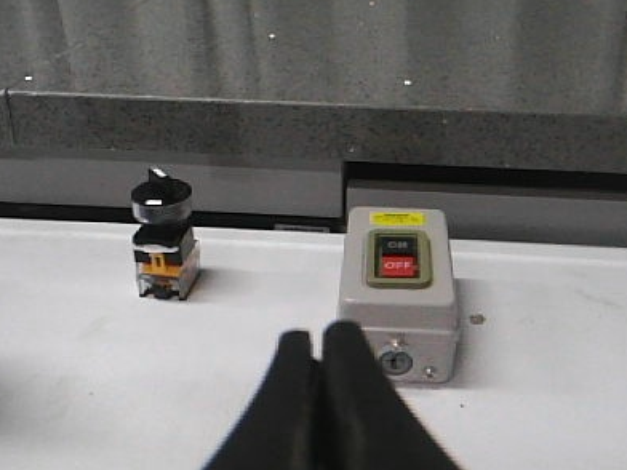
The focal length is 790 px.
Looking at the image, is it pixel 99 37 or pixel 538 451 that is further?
pixel 99 37

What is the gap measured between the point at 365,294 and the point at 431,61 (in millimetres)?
256

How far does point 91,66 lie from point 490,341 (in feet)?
1.11

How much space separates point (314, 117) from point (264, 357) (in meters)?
0.16

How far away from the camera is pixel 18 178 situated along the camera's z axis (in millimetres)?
557

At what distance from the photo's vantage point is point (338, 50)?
1.988 ft

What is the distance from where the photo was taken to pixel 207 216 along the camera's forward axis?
55.6 cm

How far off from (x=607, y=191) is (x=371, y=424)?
467 millimetres

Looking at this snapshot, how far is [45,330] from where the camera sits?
1.465 feet

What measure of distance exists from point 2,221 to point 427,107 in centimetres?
30.5

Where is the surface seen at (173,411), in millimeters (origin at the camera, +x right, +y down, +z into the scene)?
(-68, 85, 391)

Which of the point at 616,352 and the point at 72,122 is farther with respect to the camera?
the point at 72,122

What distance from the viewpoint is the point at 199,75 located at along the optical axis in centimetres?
54.5

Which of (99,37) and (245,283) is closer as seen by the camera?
(245,283)

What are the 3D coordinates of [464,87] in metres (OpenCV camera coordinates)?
(0.102, -0.099, 0.524)

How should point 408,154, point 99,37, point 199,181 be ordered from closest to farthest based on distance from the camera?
point 408,154, point 199,181, point 99,37

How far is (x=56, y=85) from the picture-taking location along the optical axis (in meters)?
0.53

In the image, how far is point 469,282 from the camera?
48.7cm

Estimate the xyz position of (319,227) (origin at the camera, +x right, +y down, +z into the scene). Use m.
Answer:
(0.004, -0.005, 0.550)

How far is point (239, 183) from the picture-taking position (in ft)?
1.77

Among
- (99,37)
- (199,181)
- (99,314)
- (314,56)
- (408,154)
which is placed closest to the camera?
(99,314)

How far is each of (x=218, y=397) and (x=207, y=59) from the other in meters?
0.28

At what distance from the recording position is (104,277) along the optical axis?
495mm
